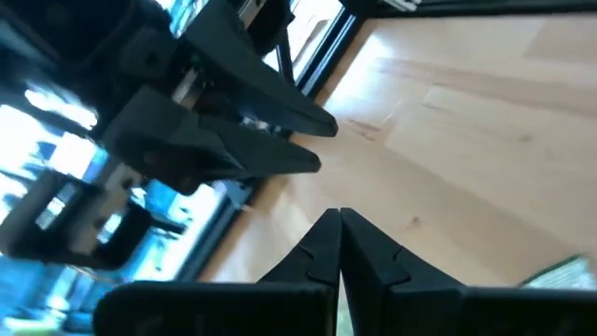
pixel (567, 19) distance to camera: 27.6 cm
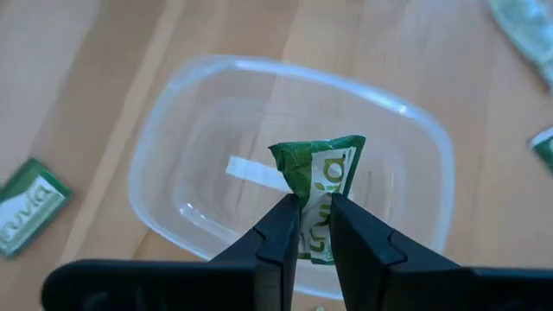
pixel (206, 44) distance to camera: 19.4 cm
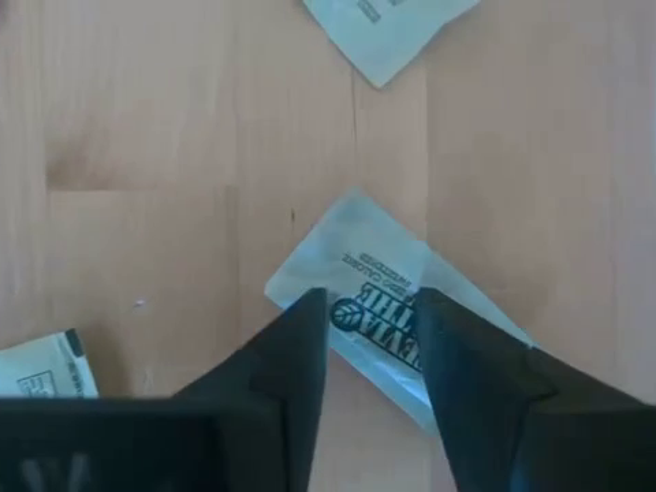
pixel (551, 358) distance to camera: 7.1 cm
